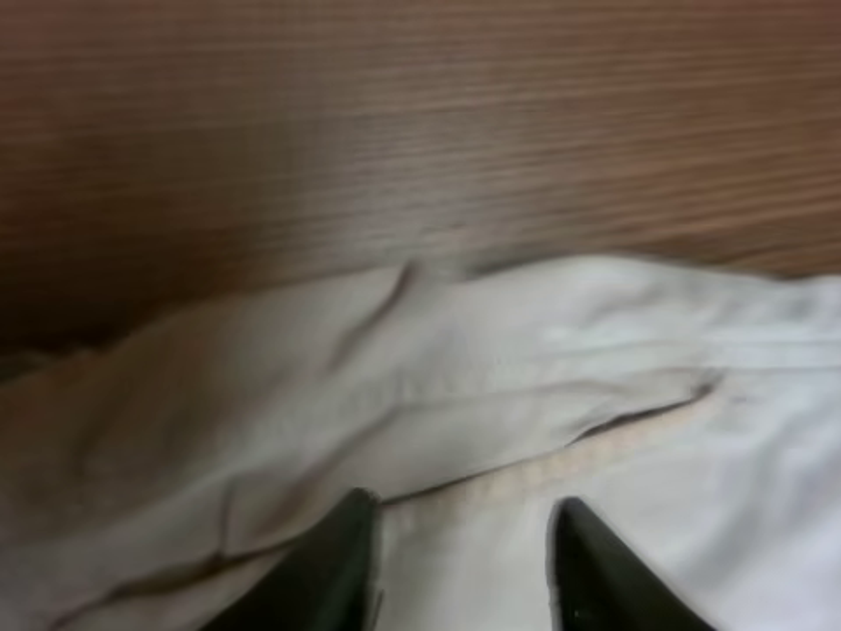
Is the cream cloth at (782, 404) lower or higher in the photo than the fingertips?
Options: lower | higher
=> higher
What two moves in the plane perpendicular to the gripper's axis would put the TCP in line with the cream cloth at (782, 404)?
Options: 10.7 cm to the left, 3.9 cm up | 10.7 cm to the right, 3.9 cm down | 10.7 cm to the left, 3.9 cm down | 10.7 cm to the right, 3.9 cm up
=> 10.7 cm to the right, 3.9 cm down
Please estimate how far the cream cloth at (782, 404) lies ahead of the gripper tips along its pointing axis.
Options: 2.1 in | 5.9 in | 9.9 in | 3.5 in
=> 3.5 in
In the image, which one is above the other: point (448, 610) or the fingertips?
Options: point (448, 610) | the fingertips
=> the fingertips
